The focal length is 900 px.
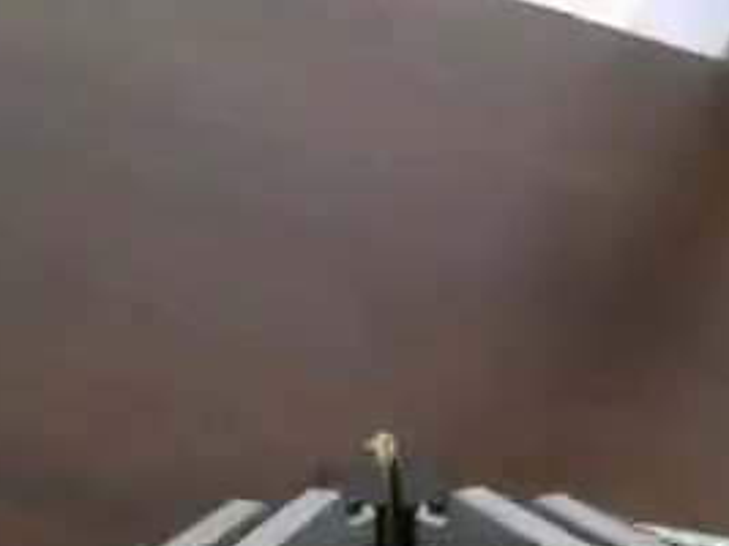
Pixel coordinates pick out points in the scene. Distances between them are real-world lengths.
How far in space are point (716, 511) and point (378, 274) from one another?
140mm

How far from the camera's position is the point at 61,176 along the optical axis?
338mm

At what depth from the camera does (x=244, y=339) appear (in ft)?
0.978

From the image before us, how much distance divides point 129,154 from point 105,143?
0.47 inches

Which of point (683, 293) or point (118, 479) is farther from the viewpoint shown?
point (683, 293)

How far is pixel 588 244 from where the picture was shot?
383 millimetres

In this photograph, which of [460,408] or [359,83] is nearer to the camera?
[460,408]

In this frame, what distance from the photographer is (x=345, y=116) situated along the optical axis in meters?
0.411

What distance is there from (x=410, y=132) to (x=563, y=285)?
0.105 metres

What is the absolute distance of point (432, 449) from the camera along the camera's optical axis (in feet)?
0.937

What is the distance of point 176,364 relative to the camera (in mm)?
285

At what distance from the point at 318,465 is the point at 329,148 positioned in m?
0.164

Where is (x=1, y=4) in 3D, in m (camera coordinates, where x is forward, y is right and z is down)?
(0.418, -0.171, -0.127)

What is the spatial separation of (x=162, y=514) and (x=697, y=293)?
238 millimetres

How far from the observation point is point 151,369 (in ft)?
0.922

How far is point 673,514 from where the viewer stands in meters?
0.289

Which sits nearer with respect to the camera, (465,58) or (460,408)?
(460,408)

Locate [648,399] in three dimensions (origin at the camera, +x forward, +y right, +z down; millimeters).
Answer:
(322, 101, 45)

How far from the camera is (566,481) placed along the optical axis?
0.287 meters

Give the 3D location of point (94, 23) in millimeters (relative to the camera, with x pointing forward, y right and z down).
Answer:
(424, -129, -119)

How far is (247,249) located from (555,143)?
0.179 m
